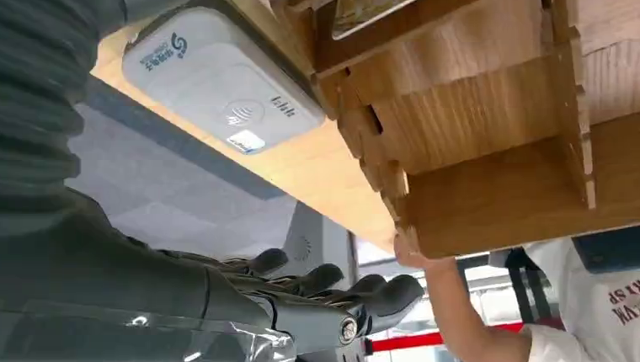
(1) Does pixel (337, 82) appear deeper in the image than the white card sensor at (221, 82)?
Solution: no
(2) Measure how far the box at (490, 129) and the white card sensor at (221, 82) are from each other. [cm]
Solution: around 16.9 centimeters
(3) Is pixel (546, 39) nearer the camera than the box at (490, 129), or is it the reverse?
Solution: pixel (546, 39)
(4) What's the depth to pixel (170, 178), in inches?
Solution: around 76.4 inches
